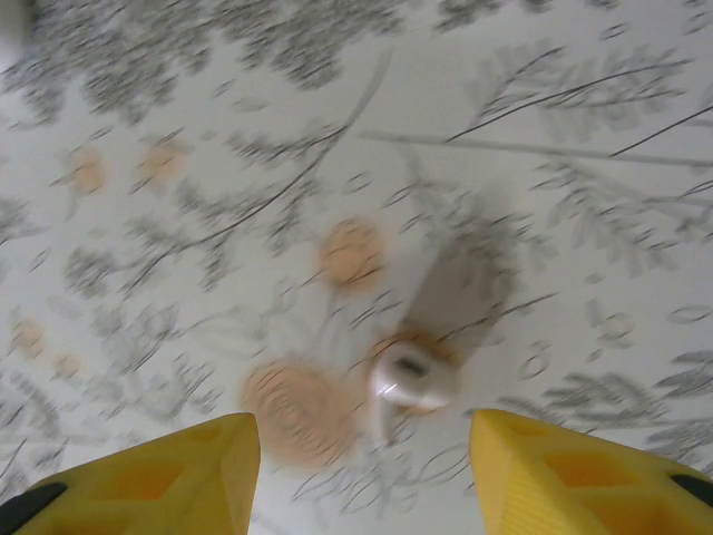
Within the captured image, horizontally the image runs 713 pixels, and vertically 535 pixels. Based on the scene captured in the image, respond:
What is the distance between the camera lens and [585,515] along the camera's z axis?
55 millimetres

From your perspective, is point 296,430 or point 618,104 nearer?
point 618,104

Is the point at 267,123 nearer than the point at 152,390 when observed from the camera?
Yes

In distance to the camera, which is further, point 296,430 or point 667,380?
point 296,430

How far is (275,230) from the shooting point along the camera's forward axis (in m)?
0.13

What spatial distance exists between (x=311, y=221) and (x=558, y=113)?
0.233 ft

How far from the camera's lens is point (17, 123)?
145mm

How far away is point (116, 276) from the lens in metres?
0.15

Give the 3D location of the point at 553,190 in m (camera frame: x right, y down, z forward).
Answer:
(0.049, -0.020, 0.111)

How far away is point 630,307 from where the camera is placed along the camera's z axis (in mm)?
111

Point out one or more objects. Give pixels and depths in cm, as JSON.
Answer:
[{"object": "tiny white plastic earbud", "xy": [409, 378], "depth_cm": 11.4}, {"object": "floral desk", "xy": [223, 134], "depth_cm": 12.9}]

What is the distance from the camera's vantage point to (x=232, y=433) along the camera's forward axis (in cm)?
8.0

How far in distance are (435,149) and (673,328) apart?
0.250 ft

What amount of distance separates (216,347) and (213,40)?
93 millimetres

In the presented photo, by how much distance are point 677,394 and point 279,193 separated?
121mm

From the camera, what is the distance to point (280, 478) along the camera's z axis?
0.15 meters

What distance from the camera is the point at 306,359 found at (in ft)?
0.44

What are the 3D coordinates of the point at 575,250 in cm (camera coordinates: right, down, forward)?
(5.6, -0.4, 11.2)
